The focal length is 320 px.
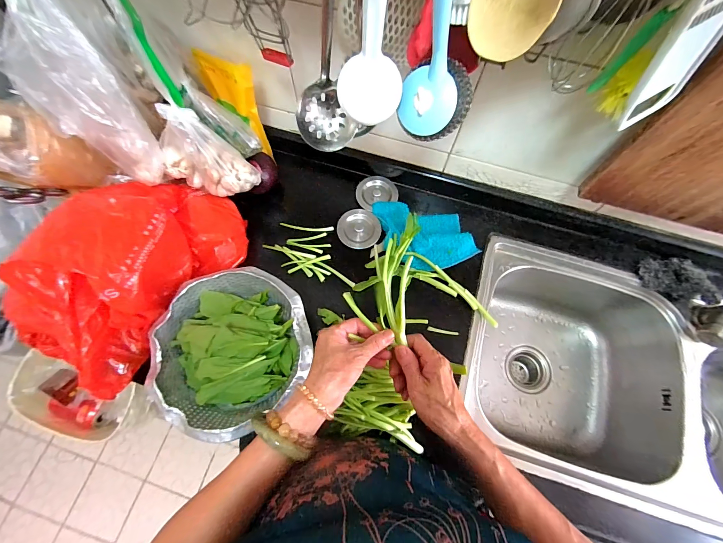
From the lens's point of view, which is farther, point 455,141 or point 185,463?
point 185,463

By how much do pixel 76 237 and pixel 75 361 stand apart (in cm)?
19.3

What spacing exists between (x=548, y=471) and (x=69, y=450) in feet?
5.691

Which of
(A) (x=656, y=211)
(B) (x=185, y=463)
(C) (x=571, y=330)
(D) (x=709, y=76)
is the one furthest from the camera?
(B) (x=185, y=463)

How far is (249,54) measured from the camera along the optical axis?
0.541 m

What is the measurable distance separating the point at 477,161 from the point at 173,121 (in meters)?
0.513

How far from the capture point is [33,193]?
20.63 inches

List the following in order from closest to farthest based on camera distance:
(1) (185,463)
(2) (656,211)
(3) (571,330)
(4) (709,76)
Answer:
(4) (709,76) < (2) (656,211) < (3) (571,330) < (1) (185,463)

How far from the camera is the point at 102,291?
1.232 ft

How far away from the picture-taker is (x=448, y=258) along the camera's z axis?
634 mm

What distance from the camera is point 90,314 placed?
437 millimetres

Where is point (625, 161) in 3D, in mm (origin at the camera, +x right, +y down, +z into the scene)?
(372, -155, 446)

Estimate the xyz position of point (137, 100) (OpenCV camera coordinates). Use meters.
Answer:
(-0.329, -0.250, 0.465)

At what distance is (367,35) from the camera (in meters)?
0.280

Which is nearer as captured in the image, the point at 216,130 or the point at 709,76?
the point at 709,76

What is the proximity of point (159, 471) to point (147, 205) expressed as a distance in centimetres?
131.9

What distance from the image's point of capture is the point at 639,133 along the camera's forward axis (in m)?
0.413

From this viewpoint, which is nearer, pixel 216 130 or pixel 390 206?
pixel 216 130

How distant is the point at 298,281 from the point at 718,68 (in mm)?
612

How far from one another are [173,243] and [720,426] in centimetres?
124.6

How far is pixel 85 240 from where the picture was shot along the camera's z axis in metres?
0.365

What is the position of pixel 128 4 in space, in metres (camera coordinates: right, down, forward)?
(-0.257, -0.295, 0.350)

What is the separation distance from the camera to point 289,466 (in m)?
0.337
